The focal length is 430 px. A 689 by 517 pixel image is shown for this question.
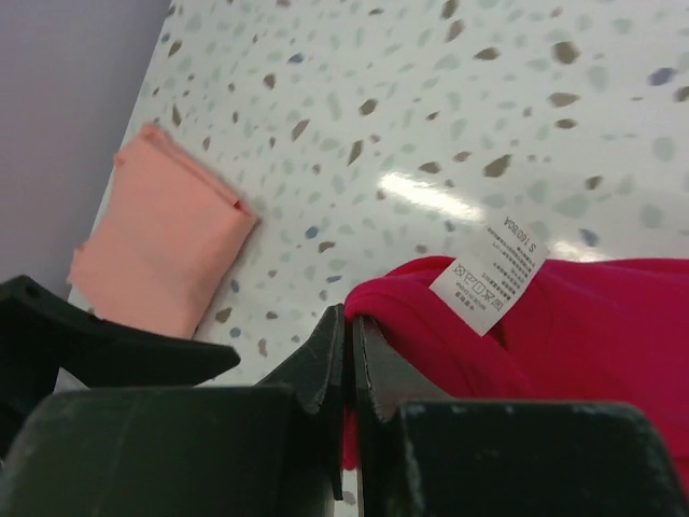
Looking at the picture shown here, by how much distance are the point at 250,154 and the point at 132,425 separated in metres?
0.47

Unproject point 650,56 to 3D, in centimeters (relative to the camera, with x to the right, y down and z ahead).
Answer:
(22.1, -15.5, 31.1)

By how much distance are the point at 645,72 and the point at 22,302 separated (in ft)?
1.38

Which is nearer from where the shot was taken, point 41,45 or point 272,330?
point 272,330

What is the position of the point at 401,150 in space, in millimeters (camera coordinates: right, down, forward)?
(45, -107, 395)

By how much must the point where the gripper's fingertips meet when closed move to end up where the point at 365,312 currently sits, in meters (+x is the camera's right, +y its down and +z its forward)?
(0.005, -0.003, -0.016)

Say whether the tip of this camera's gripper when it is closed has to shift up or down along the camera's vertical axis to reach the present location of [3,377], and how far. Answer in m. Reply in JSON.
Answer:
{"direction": "down", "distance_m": 0.031}

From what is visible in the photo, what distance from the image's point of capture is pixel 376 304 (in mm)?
137

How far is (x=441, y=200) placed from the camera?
375 mm

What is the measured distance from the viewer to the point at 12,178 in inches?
20.48

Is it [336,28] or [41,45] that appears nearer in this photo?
[336,28]

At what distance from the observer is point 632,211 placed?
311 millimetres

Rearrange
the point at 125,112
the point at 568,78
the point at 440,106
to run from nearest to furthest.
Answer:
the point at 568,78 → the point at 440,106 → the point at 125,112

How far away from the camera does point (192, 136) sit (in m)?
0.52

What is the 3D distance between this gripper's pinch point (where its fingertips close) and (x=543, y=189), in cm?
25.7

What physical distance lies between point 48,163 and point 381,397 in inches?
25.16

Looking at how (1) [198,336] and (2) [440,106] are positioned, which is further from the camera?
(1) [198,336]

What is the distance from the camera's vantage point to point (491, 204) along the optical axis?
0.36m

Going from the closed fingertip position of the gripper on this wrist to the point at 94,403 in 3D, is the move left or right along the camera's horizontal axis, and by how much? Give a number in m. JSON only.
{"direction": "left", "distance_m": 0.019}

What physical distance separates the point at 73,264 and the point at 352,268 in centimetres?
41.1

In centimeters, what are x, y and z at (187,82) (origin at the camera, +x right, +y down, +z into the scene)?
(-20.7, -22.9, 52.6)

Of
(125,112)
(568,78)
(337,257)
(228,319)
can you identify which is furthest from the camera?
(125,112)

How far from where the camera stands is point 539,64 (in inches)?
13.58

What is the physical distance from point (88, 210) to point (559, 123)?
613 millimetres

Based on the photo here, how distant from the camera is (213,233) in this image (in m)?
0.45

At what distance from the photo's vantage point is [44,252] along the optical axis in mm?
588

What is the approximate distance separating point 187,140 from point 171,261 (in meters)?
0.16
